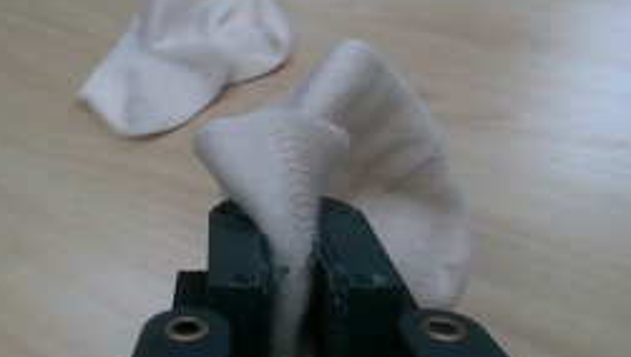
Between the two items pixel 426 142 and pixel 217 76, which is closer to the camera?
pixel 426 142

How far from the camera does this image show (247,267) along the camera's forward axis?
0.257ft

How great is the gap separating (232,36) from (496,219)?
17.0cm

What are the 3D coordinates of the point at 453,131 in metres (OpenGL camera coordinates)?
(0.064, 0.021, -0.270)

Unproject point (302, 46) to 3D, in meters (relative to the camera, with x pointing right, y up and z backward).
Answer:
(-0.008, 0.075, -0.319)

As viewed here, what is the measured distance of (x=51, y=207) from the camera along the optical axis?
241 millimetres

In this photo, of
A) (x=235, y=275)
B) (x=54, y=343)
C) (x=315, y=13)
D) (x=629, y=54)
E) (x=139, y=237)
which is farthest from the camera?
(x=315, y=13)

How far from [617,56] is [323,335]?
11.06 inches

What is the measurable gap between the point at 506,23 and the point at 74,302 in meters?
0.271

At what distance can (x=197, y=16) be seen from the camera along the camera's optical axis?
0.310 metres

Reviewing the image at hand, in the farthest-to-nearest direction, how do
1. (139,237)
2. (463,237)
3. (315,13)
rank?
(315,13) → (139,237) → (463,237)

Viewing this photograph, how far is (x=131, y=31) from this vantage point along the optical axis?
31.9 centimetres

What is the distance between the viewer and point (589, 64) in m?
0.302

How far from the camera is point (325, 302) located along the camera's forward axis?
8.3 centimetres

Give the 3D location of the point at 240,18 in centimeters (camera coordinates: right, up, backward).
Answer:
(-4.5, 9.3, -32.4)

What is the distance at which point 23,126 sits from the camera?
0.917 feet

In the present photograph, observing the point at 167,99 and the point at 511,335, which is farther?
the point at 167,99

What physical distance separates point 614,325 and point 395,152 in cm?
11.6

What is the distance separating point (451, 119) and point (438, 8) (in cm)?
9.5

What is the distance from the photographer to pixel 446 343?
70mm

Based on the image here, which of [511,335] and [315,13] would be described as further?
[315,13]

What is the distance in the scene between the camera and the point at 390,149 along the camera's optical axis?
147 millimetres
